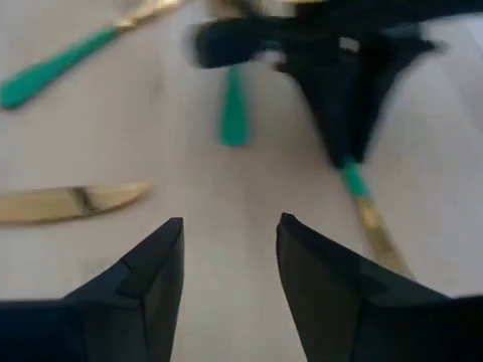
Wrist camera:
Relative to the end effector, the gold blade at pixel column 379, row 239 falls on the right.
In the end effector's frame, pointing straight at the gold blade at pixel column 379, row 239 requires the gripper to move down.
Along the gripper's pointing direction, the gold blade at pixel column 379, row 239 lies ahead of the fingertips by 74 mm.
